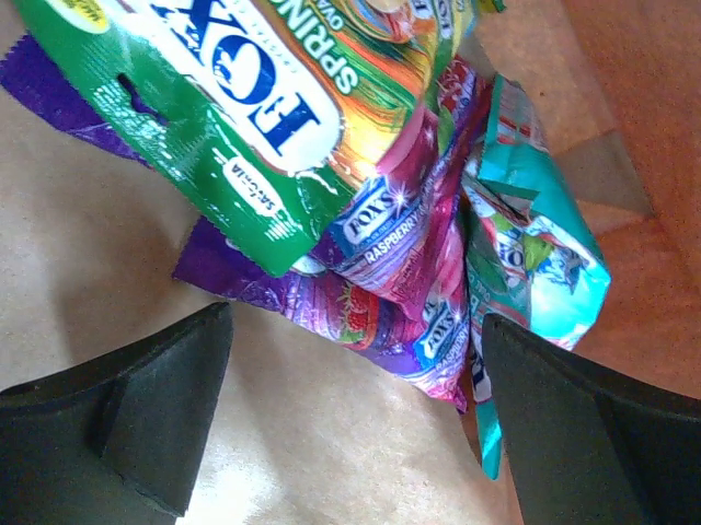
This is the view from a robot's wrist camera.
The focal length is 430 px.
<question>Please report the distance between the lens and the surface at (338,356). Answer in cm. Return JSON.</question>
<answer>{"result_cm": 20.8}</answer>
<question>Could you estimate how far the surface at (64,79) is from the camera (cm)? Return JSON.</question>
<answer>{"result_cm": 13.1}</answer>
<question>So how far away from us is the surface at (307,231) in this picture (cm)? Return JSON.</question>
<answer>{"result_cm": 16.7}</answer>
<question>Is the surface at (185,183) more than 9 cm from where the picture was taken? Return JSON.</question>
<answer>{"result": true}</answer>
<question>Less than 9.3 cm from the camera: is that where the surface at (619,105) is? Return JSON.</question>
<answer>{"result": false}</answer>
